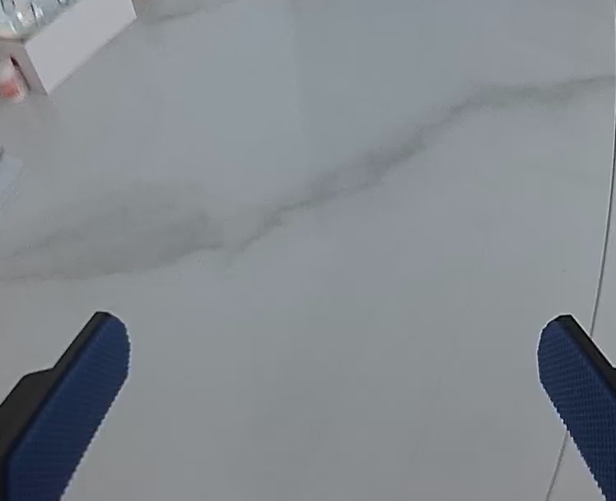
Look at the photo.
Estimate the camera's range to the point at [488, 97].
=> Approximately 49.4 cm
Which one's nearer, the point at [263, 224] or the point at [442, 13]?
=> The point at [263, 224]
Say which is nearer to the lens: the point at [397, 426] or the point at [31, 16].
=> The point at [397, 426]
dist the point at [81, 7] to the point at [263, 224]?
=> Approximately 40.2 cm
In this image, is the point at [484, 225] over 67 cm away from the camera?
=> No
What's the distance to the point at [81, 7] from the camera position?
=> Approximately 55.4 cm
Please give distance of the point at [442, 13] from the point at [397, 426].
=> Approximately 51.2 cm
